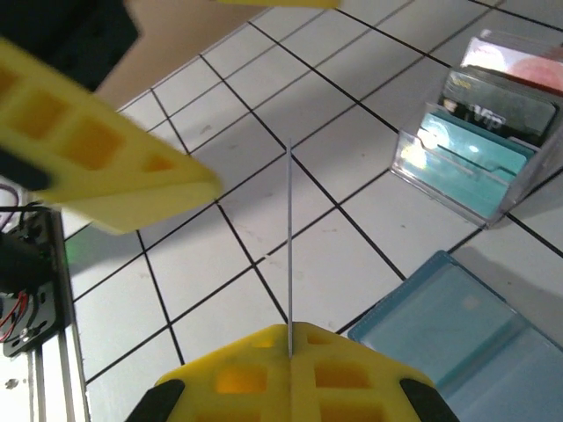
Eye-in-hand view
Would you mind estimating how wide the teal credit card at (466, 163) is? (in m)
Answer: 0.084 meters
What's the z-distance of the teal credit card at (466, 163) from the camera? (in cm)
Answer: 27.9 centimeters
